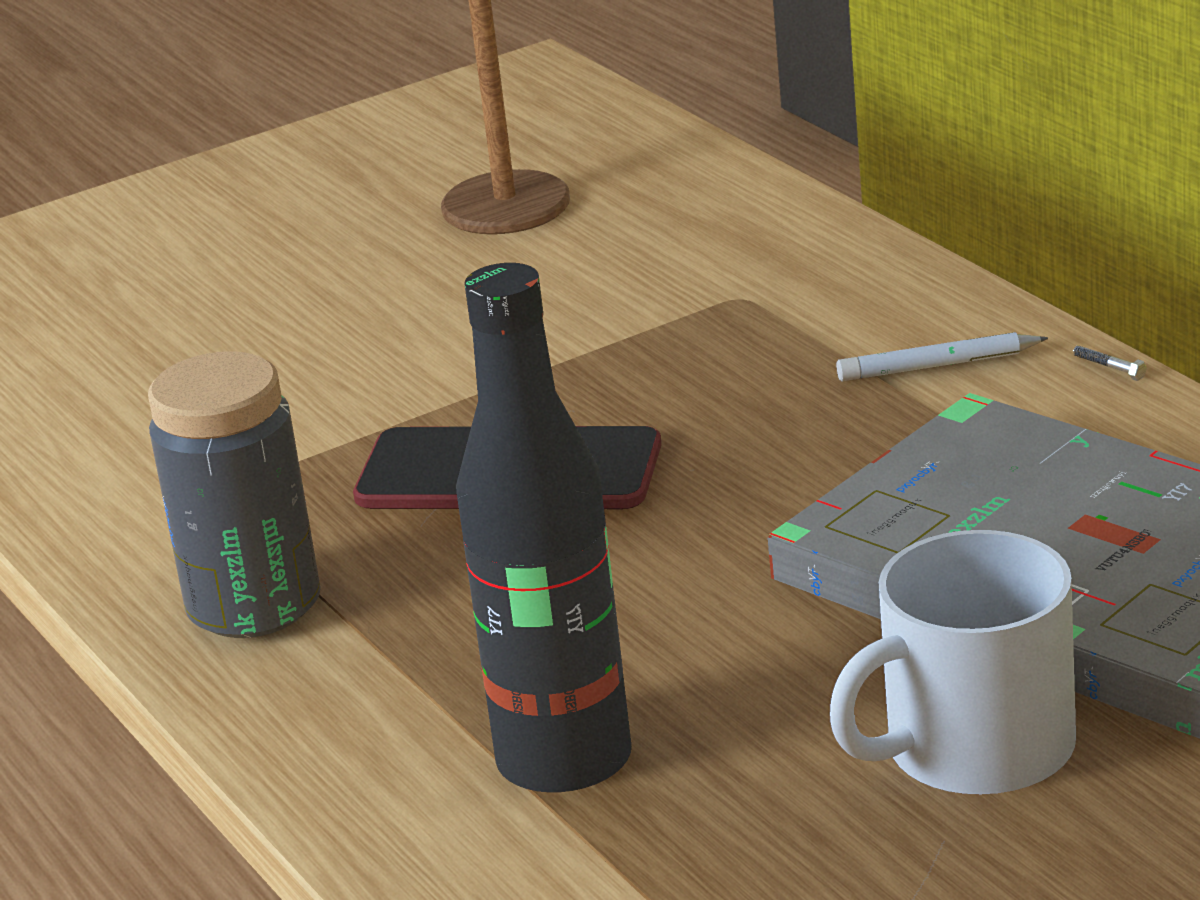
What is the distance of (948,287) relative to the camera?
1.683 metres

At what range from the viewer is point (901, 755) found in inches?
50.84

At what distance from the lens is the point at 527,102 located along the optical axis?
196.9cm

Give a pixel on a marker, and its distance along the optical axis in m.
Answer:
(935,355), 1.593 m

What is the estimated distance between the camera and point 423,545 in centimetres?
149.5

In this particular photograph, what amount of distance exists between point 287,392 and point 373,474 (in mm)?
130

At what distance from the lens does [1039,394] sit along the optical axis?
61.75 inches

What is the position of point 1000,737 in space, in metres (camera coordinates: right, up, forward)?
(0.165, -0.119, 1.260)

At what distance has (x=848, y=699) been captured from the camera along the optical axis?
1247 millimetres

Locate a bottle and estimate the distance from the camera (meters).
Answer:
[537,554], 1.247 meters

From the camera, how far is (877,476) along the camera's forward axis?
4.796 feet

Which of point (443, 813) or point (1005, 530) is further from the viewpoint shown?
point (1005, 530)

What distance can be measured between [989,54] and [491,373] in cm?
93.1

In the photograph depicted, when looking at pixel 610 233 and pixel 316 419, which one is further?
pixel 610 233

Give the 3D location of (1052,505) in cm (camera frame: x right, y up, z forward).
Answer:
(21.1, -2.6, 142.3)

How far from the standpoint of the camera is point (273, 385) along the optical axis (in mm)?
1393

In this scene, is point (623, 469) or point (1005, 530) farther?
point (623, 469)

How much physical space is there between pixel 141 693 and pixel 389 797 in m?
0.156

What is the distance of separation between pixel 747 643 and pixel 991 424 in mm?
191
